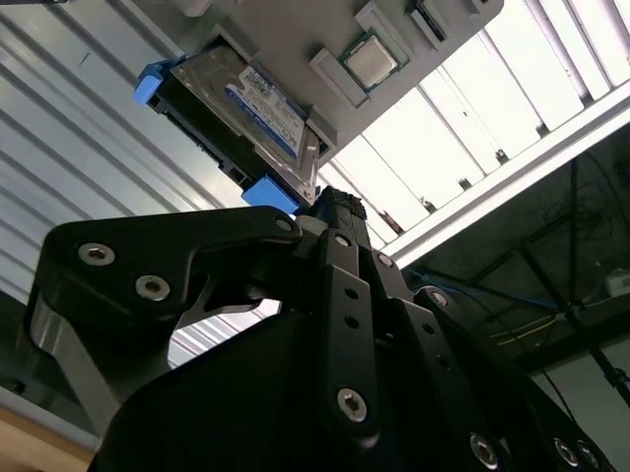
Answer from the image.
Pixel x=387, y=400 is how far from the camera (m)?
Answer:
0.078
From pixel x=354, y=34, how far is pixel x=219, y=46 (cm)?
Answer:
10.8
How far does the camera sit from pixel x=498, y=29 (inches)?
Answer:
12.1
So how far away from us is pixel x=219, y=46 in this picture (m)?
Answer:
0.270
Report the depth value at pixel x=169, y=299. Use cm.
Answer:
7.1
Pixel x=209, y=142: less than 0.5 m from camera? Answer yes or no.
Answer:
yes
